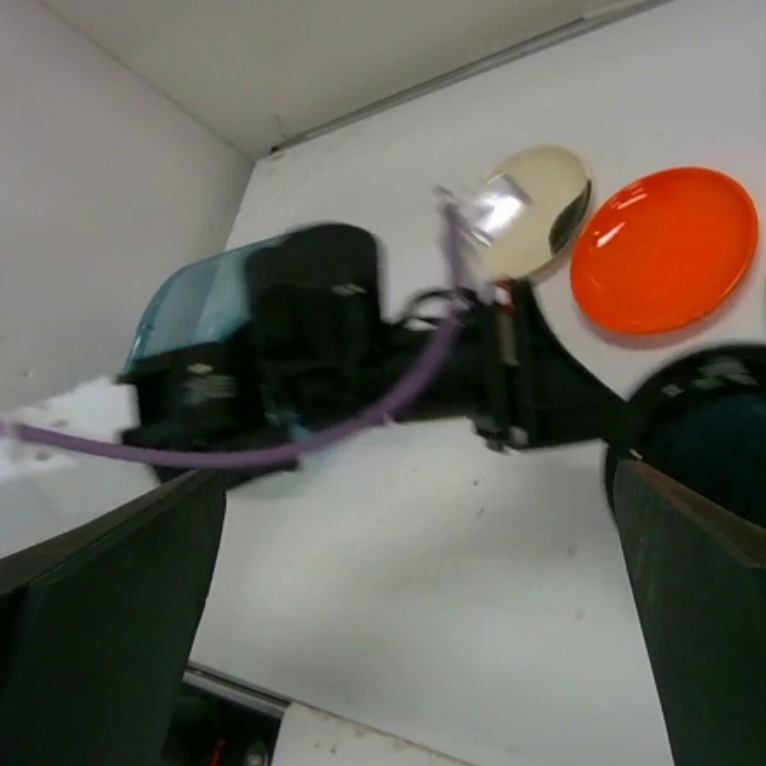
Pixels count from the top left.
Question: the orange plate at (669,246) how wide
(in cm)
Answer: 14.9 centimeters

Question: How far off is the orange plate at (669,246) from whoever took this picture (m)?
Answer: 0.548 meters

